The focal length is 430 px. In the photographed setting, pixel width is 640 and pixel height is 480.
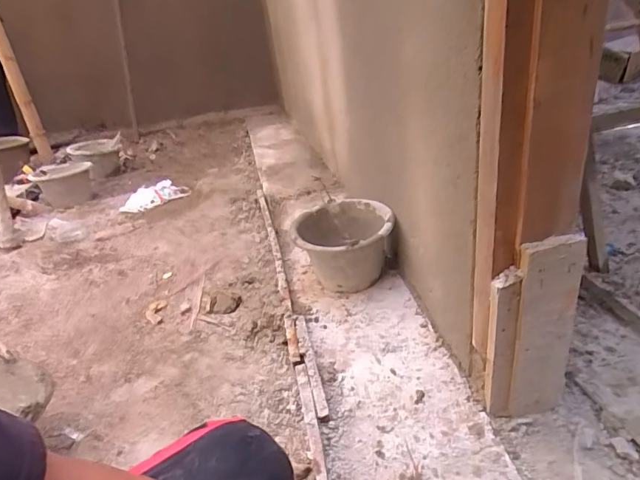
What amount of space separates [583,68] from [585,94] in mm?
36

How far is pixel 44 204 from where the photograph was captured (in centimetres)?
195.8

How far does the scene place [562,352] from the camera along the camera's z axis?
67.6 cm

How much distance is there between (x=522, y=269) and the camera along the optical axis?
60.2cm

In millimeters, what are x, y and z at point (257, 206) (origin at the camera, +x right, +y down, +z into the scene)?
(-238, -130, 1709)

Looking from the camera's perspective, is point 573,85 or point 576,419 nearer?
point 573,85

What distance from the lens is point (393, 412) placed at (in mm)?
765

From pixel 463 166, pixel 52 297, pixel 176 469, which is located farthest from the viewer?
pixel 52 297

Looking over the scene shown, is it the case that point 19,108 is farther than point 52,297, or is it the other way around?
point 19,108

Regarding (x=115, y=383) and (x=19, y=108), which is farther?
(x=19, y=108)

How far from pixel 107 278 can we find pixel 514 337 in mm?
1164

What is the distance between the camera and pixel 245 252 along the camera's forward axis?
1371 mm

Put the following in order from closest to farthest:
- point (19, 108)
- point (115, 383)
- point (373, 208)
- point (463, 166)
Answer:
point (463, 166)
point (115, 383)
point (373, 208)
point (19, 108)

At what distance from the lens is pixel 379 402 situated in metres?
0.787

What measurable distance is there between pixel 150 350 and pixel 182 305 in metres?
0.154

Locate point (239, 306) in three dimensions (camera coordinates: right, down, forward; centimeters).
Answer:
(-20.1, 16.7, 111.2)

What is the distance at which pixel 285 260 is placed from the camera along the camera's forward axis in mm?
1255

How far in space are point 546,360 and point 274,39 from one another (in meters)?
2.411

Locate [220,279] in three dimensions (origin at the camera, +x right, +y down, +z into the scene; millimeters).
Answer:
(-281, 113, 1257)

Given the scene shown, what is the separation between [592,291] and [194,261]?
1131mm

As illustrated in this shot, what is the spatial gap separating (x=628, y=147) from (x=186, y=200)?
207.0cm

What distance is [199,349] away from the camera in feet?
3.314

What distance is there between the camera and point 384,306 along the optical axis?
3.275 ft
